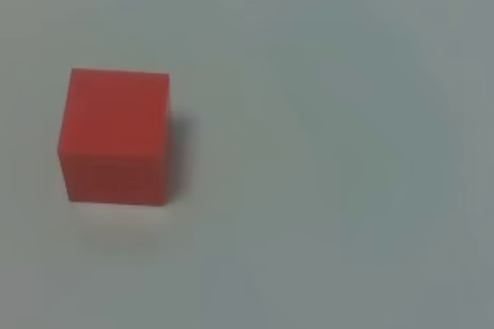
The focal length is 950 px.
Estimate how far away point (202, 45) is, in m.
0.45
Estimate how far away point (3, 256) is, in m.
0.38
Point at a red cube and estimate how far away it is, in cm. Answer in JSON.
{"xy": [111, 145], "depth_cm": 37.4}
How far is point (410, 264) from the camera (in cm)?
38.4
